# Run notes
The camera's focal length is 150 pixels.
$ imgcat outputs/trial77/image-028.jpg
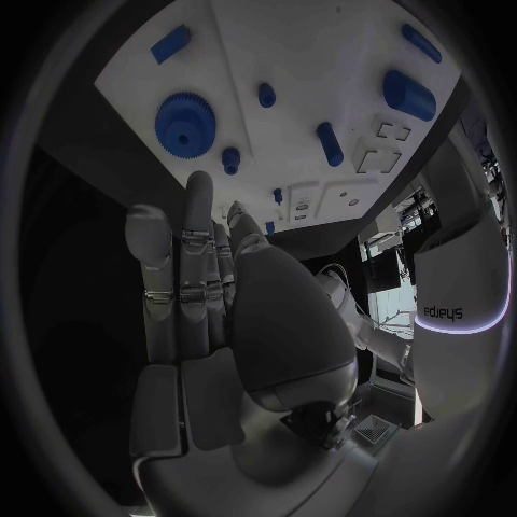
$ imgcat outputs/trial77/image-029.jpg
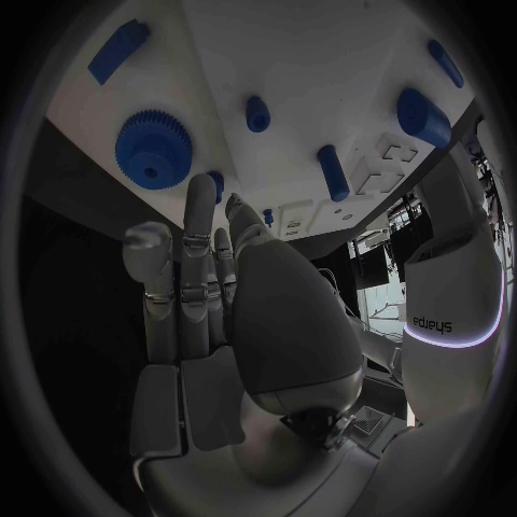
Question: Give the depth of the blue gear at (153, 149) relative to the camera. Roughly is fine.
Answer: It's about 3 inches away.

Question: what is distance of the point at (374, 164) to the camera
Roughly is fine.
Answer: The point at (374, 164) sits about 5 inches away.

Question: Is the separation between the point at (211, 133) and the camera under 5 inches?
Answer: Yes

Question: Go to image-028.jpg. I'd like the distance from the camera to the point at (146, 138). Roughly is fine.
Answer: Estimated at 4 inches.

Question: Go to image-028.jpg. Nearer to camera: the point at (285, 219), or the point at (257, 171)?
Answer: The point at (257, 171) is closer to the camera.

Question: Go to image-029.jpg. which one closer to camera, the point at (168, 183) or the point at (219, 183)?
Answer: The point at (168, 183) is in front.

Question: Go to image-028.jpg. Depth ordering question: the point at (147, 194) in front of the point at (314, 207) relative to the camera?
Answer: Yes

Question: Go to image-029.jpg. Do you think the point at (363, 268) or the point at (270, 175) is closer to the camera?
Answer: Looks like the point at (270, 175).

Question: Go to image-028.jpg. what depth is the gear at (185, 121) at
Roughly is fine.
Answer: It's 4 inches away.

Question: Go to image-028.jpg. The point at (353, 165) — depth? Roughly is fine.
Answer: Its depth is about 7 inches.

